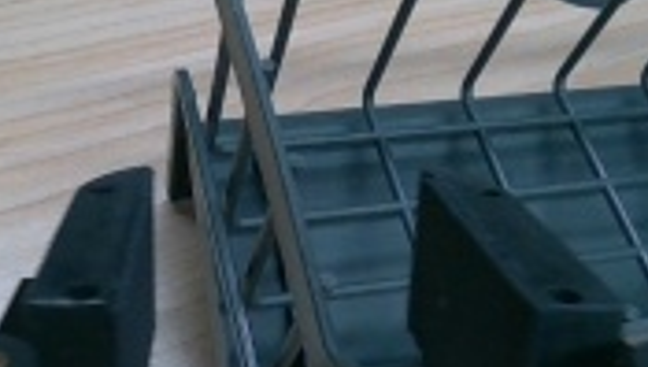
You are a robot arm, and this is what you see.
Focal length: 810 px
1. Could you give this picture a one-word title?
Rack
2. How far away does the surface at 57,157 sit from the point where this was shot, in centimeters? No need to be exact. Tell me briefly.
The depth of the surface at 57,157 is 23 cm.
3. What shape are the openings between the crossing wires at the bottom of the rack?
Roughly four-sided, like a grid
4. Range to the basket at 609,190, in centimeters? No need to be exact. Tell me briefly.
Looking through the camera, the basket at 609,190 is about 24 cm away.
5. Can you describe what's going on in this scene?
A dark wire rack, which looks like a dish drainer with a tray beneath it, sits on a surface with a pale wood grain. Two black gripper fingers reach in from the bottom of the view, one on the left and one toward the right. The gripper doesn't appear to be holding anything.
